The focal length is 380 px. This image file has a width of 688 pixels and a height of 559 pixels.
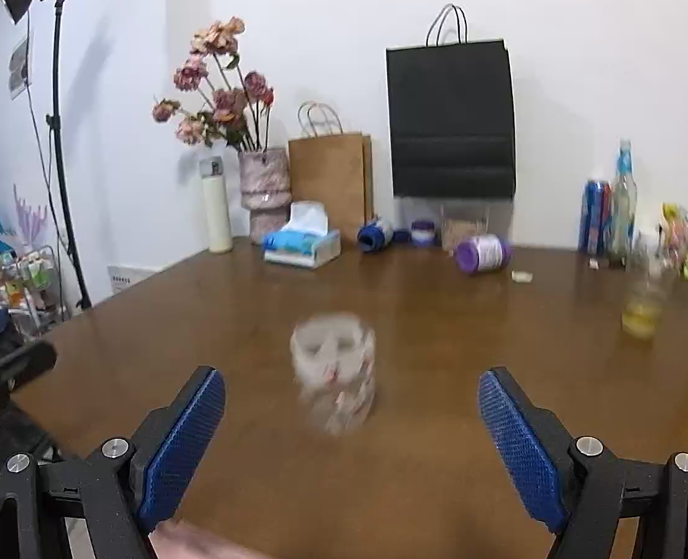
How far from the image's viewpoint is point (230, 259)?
0.841 m

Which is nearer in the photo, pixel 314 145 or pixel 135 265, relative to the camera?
pixel 314 145

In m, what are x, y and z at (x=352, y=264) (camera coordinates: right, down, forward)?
(0.018, -0.029, 0.752)

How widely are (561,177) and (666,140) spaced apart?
0.996 ft

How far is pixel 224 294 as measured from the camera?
2.124ft

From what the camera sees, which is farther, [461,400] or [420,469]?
[461,400]

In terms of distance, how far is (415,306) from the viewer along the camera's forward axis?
0.561m

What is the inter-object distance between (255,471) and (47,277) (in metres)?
1.863

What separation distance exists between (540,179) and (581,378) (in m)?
0.558

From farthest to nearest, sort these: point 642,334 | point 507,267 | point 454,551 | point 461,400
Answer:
point 507,267 > point 642,334 > point 461,400 > point 454,551

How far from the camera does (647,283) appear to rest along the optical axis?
390 mm

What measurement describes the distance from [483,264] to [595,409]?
14.99 inches

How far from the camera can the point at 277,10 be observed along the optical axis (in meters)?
0.805

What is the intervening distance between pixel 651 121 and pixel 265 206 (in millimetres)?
963

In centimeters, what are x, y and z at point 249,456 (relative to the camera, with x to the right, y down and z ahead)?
(-8.3, 15.5, 30.0)

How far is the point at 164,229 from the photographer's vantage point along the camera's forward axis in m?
1.210

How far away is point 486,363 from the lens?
40.7 centimetres

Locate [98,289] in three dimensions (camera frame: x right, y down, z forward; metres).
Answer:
(-1.143, 0.059, 1.501)

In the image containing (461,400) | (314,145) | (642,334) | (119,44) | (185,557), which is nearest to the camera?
(185,557)

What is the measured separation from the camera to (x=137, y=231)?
1.266m

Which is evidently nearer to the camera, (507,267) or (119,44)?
(507,267)

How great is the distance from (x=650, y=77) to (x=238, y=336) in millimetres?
998

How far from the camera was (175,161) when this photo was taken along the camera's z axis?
1.094 meters
